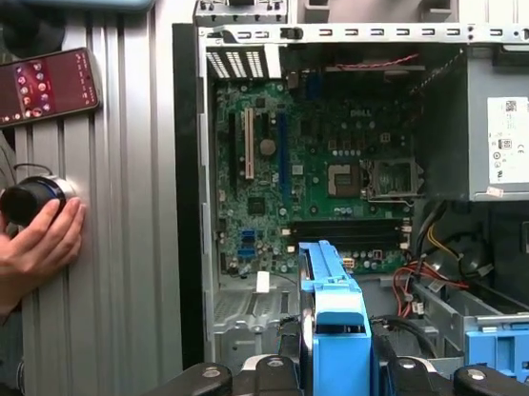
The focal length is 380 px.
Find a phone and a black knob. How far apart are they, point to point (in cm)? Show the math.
Phone: at (48, 86), depth: about 47.3 cm
Black knob: at (24, 200), depth: about 43.8 cm
Gap in the image plane: about 14.5 cm
Depth gap = 47.3 - 43.8 = 3.5 cm
Total distance = sqrt(gap in the image plane^2 + depth gap^2) = sqrt(14.5^2 + 3.5^2) = 14.9 cm
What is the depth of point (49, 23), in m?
0.474
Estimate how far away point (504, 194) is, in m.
0.344
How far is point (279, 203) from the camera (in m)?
0.478
